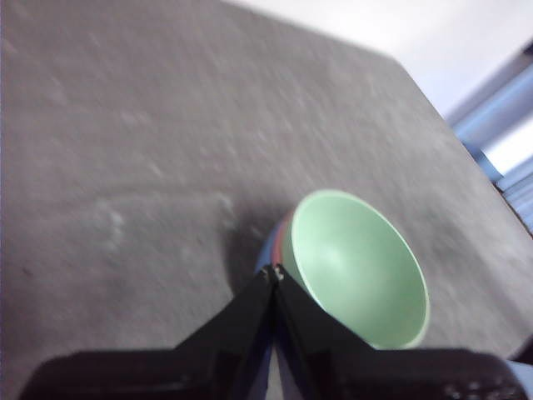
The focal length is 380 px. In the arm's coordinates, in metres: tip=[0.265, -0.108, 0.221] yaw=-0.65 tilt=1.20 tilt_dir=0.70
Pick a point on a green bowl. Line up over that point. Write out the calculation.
Green bowl: pixel (343, 252)
Where the gripper would land: below the image
Error right in the image ≈ 0.172 m
Error up in the image ≈ 0.176 m
Image right, in the arm's axes = (cos(yaw), sin(yaw)) = (cos(-0.65), sin(-0.65)) = (0.796, -0.605)
Image up, in the arm's axes = (-sin(yaw), cos(yaw)) = (0.605, 0.796)
Move = error right × image right + error up × image up = 0.172 × (0.796, -0.605) + 0.176 × (0.605, 0.796) = (0.243, 0.036) m
Target = tip + move = (0.265, -0.108) + (0.243, 0.036) = (0.508, -0.072) m
Distance to move = √(0.243² + 0.036²) = 0.246 m
Already lined up (within 0.02 m)? 0.246 ≥ 0.02, so no
